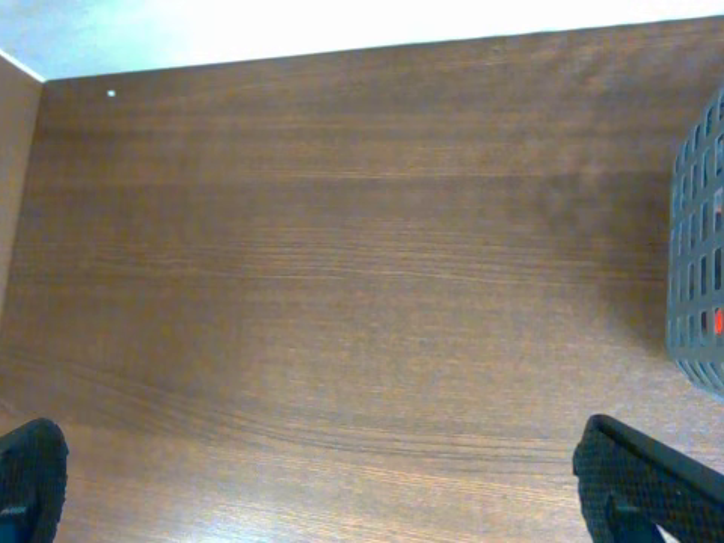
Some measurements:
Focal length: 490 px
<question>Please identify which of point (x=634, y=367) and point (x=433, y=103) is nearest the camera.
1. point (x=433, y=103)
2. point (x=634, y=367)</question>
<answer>2.</answer>
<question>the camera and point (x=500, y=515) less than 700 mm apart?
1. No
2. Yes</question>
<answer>2.</answer>
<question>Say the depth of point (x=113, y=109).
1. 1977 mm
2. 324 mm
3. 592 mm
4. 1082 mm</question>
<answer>3.</answer>
